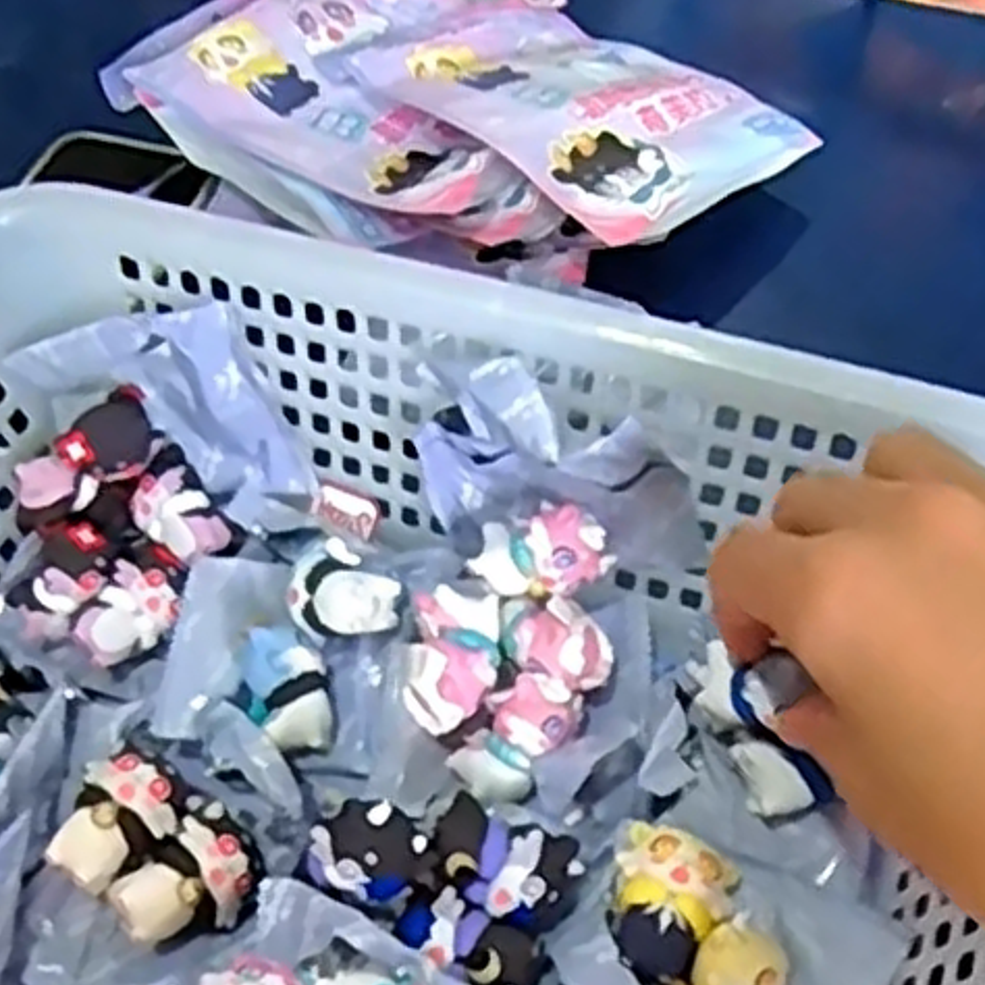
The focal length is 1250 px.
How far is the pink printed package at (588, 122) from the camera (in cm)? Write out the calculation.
Opposite edges: (355, 64), (820, 143)
Physical span ≈ 19.4 cm
Span in the image = √((820 - 355)² + (143 - 64)²) = 472 px
Distance from the camera = focal length · physical span / span in the image = 1250 · 19.4 / 472 = 51.4 cm
